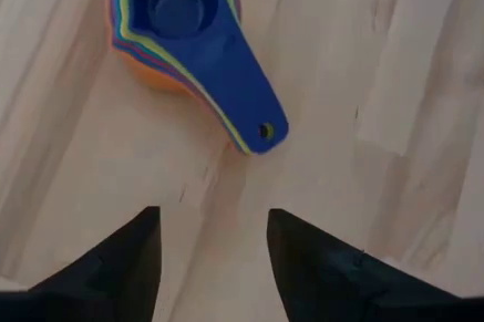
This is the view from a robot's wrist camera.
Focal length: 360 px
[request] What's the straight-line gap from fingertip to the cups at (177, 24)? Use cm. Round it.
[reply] roughly 15 cm
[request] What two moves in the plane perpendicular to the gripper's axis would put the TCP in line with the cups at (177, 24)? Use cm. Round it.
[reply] left: 2 cm, up: 6 cm
